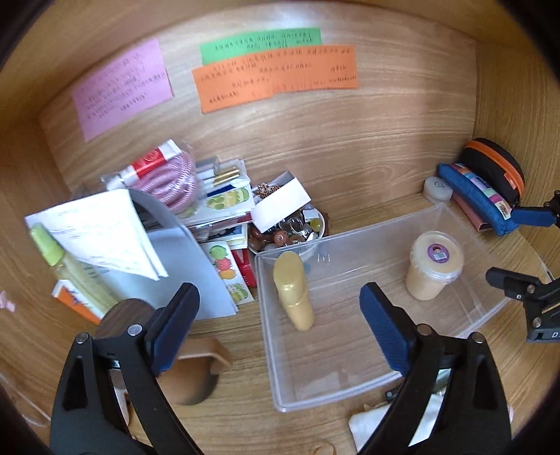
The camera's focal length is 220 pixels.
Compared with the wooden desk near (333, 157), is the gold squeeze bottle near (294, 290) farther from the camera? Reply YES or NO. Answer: NO
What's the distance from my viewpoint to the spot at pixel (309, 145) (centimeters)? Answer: It's about 28.5 cm away.
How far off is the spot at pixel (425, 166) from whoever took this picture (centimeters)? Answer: 34.2 cm or so.
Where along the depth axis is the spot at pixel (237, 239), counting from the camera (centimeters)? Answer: 22.1 cm from the camera.
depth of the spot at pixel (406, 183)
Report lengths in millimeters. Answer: That's 358 mm.
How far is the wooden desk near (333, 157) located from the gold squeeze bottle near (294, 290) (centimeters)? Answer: Straight line: 21.6 cm.
